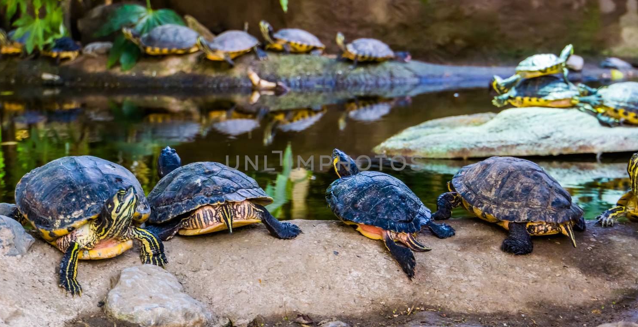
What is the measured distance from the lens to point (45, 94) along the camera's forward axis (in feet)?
34.8

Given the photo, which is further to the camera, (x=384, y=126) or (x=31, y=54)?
(x=31, y=54)

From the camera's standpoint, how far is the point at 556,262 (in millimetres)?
3112

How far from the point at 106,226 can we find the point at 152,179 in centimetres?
216

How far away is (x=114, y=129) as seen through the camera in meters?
7.30

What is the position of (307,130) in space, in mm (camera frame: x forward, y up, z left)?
(7160, 378, 132)

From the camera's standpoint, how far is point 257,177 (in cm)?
493

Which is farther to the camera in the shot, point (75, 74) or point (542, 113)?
point (75, 74)

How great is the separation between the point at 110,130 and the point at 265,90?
4.31 meters

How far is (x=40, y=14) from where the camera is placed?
45.2ft

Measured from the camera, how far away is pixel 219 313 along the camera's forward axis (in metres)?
2.71

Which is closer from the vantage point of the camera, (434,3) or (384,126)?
(384,126)

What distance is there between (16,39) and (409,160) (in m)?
9.88

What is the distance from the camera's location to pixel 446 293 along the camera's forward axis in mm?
2880

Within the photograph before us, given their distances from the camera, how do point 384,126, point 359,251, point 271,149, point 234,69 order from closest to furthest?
point 359,251, point 271,149, point 384,126, point 234,69

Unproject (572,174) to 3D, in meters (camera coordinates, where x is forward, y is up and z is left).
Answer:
(5.22, -0.09, -2.15)

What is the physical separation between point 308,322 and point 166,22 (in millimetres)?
10777

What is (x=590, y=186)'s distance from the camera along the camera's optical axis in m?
4.81

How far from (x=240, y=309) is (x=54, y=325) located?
755mm

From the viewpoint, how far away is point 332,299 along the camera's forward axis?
111 inches

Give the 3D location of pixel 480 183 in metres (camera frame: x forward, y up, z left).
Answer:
(3.35, -0.11, -0.88)

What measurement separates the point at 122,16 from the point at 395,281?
35.2ft

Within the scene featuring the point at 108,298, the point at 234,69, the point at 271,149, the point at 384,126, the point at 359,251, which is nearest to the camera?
the point at 108,298
